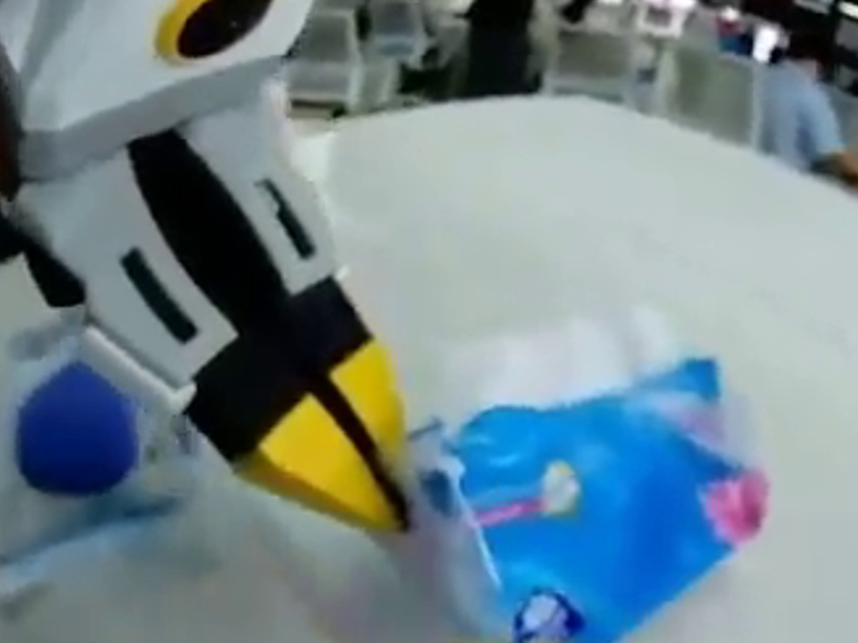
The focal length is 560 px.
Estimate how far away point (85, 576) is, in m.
0.174
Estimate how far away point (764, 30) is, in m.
2.448
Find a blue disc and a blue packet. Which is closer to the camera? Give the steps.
Blue disc: pixel (74, 431), depth ≈ 21.8 cm
Blue packet: pixel (575, 510), depth ≈ 15.4 cm
Comparison: 15.4 < 21.8
Closer: blue packet
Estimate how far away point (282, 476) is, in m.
0.126
